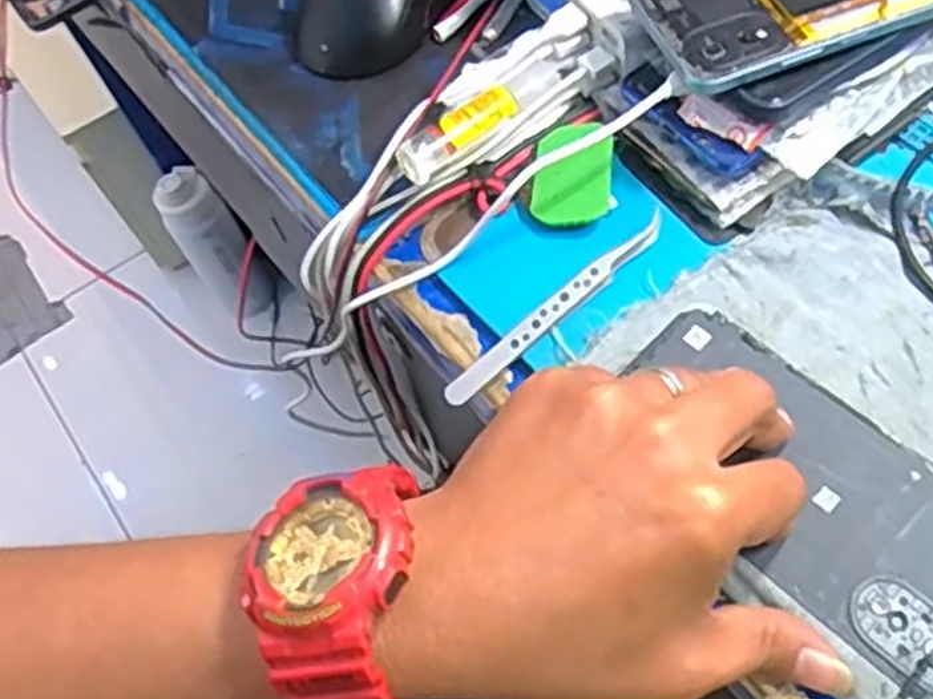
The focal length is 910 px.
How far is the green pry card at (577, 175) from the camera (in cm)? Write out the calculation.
Endpoints: (572, 123), (572, 227)
True span ≈ 4.6 cm
Apparent span = 227 − 123 = 104 px
Distance = focal length × true span / apparent span = 910 × 4.6 / 104 = 40.2 cm
